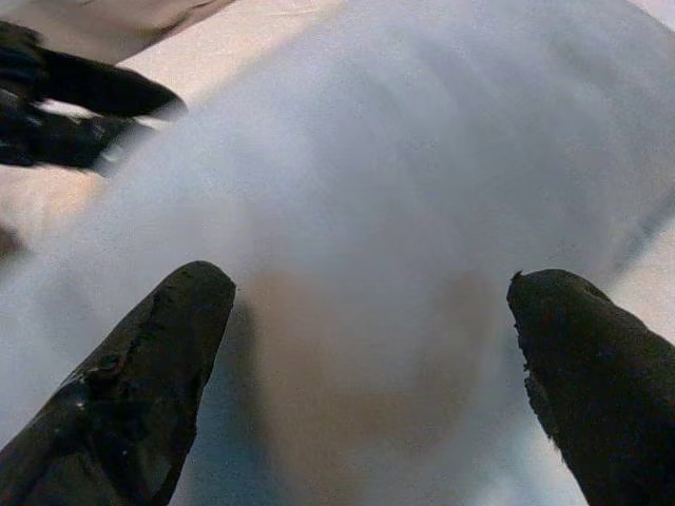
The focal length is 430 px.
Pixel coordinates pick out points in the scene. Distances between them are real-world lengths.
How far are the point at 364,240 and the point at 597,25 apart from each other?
147 mm

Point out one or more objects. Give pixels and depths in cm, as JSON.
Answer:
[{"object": "pillow", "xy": [402, 190], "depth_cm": 13.3}]

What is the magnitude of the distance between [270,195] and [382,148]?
0.130 ft

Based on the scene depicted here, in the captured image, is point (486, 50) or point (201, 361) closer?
point (201, 361)

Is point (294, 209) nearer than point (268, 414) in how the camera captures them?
No

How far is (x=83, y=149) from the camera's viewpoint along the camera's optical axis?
21.1cm

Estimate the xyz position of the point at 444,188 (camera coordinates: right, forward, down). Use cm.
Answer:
(3.4, 13.7, -1.9)

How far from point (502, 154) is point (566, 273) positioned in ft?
0.216

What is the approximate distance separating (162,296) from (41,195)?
48.0 centimetres

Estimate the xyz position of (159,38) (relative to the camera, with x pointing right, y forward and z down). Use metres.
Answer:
(-0.253, 0.612, -0.302)

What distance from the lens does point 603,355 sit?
0.070m

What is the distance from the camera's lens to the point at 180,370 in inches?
2.85

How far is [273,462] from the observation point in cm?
9.6

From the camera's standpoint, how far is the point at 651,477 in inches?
2.32

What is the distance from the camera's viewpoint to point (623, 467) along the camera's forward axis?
0.208ft

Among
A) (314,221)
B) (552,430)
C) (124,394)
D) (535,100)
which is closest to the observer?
(124,394)

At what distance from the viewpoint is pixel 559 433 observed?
0.265 feet

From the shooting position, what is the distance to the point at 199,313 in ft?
0.278
